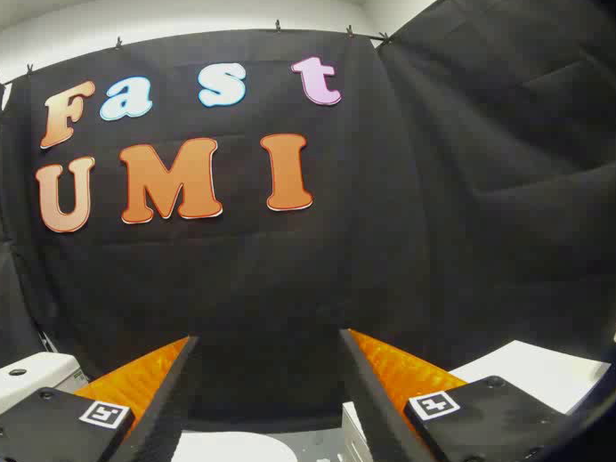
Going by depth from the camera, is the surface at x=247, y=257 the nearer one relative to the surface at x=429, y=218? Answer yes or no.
yes
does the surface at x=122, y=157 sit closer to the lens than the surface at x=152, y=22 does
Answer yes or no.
yes
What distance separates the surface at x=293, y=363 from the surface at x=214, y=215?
about 72.6 centimeters
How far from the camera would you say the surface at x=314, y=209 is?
about 111.1 centimeters
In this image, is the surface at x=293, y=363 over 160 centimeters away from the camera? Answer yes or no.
no
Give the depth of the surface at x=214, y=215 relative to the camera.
about 100.4 centimeters
